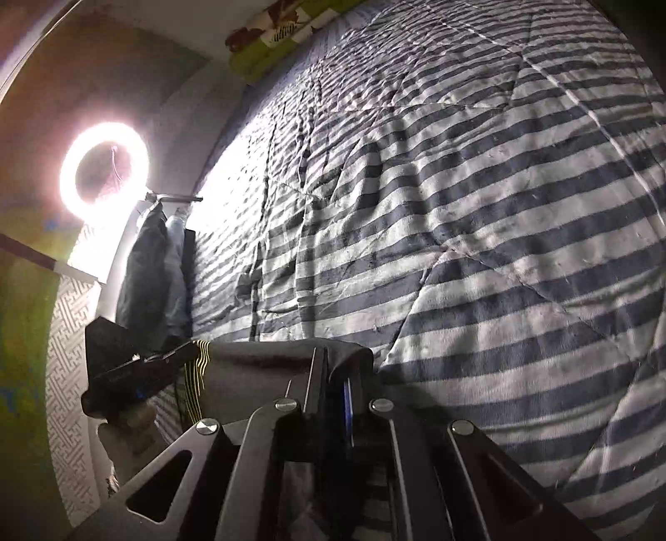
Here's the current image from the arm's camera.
[request] ok so point (x=417, y=293) and point (x=318, y=134), which one is further away from the camera in this shot
Answer in a sentence.
[reply] Point (x=318, y=134) is deeper.
[request] Give me the depth of point (x=515, y=229). Report lengths in cm. Tell me briefly.
[reply] Maybe 8.8 cm.
[request] distance from camera to point (x=520, y=160) in cm? Tell me briefly.
[reply] 8.9 cm or so.
